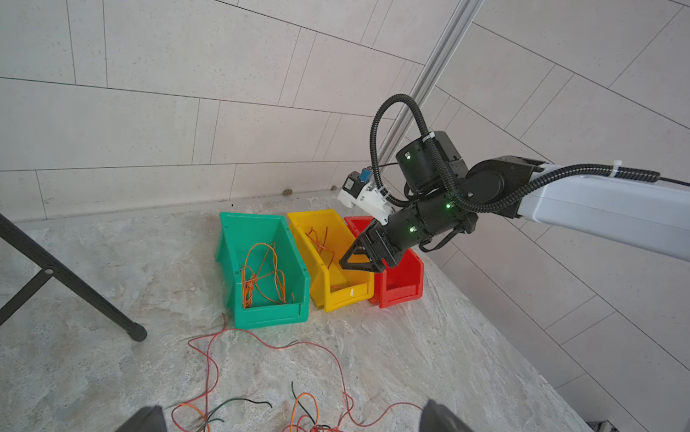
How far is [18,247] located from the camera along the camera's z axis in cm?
21.6

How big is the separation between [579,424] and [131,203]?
3.030ft

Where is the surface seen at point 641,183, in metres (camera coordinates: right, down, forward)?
(0.263, -0.025, 0.330)

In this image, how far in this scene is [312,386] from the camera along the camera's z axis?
1.402ft

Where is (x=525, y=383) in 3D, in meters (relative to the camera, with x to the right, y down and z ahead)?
(0.346, 0.309, 0.645)

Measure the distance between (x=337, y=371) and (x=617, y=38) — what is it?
69.6 cm

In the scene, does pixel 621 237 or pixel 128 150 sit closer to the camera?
pixel 621 237

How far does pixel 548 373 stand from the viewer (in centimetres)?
72.7

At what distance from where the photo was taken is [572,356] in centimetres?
69.7

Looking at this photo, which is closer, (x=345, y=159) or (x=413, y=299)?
(x=413, y=299)

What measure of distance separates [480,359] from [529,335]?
179mm

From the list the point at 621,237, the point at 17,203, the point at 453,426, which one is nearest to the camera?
the point at 453,426

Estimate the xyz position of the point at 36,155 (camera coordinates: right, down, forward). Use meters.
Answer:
(-0.444, -0.084, 0.384)

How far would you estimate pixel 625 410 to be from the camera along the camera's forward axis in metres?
0.650

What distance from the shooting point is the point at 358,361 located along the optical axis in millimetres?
494

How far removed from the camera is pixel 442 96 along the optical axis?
81.6 cm

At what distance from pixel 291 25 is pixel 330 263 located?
40.1cm

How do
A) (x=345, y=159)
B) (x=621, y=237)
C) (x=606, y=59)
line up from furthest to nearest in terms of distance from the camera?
1. (x=345, y=159)
2. (x=606, y=59)
3. (x=621, y=237)

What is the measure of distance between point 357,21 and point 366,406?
615 millimetres

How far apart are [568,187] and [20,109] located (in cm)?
64.5

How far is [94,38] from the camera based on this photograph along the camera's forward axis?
0.360 metres

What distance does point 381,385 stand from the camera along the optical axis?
483mm

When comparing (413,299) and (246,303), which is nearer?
(246,303)
